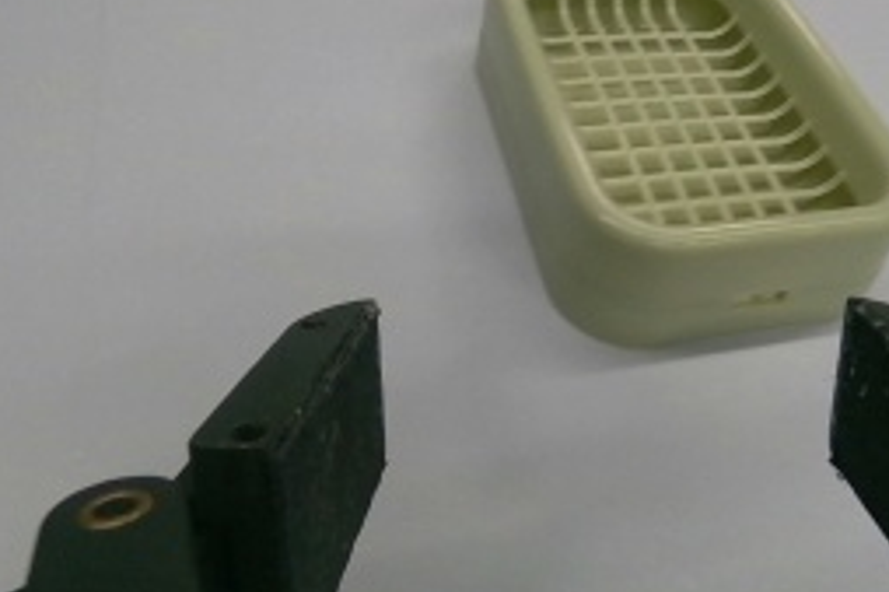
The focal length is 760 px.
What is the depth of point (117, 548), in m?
0.06
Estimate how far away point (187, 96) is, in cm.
21.3
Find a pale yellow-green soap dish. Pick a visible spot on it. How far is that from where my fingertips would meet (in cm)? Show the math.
Where the fingertips would meet: pixel (593, 359), depth ≈ 11.4 cm
Pale yellow-green soap dish: pixel (715, 180), depth ≈ 18.8 cm
Ahead = object depth - fingertip depth = 18.8 - 11.4 = 7.4 cm
Right of the fingertips ≈ 3.7 cm
Down from the fingertips ≈ -3.9 cm
Distance = √(ahead² + right² + down²) = √(7.4² + 3.7² + (-3.9)²) = 9.1 cm
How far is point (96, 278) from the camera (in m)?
0.17
